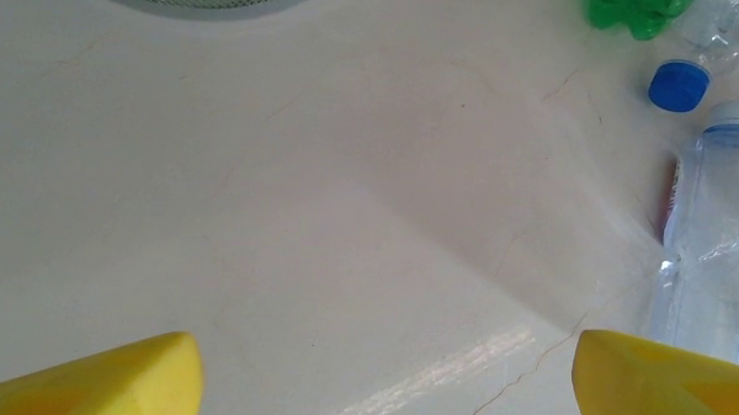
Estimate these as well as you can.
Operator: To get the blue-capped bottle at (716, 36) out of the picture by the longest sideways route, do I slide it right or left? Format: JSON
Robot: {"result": "left"}
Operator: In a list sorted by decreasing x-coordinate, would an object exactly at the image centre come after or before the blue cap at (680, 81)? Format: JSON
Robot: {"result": "after"}
